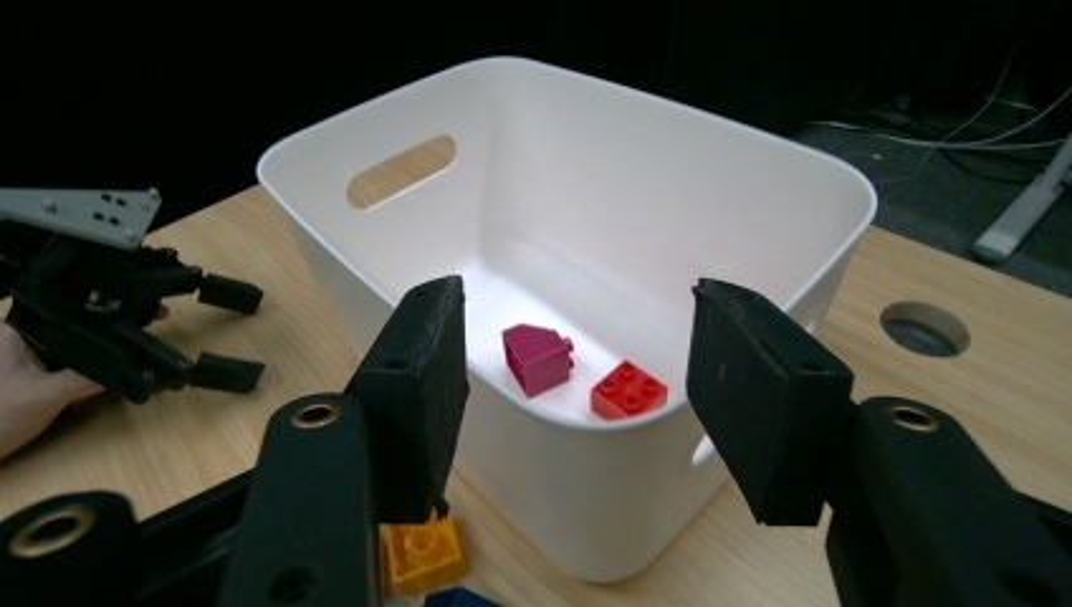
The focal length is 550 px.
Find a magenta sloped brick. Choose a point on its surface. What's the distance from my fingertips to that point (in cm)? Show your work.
Where the fingertips would meet: pixel (577, 345), depth: about 11.2 cm
Magenta sloped brick: pixel (539, 355), depth: about 31.7 cm
Ahead = object depth - fingertip depth = 31.7 - 11.2 = 20.5 cm
Right of the fingertips: about -0.5 cm
Down from the fingertips: about 2.1 cm
Distance = sqrt(ahead^2 + right^2 + down^2) = sqrt(20.5^2 + (-0.5)^2 + 2.1^2) = 20.6 cm
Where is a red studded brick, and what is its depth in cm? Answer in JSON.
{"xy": [630, 385], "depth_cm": 31.0}
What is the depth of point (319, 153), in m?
0.31
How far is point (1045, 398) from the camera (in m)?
0.31
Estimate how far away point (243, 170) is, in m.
0.79
